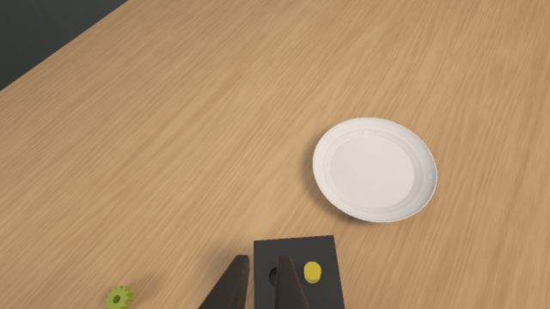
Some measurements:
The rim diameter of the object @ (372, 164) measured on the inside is 16 cm.
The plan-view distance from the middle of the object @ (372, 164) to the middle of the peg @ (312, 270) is 18 cm.
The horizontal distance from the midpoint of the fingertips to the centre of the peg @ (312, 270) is 3 cm.
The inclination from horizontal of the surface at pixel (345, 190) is 1°.
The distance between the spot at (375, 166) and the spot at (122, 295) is 37 cm.
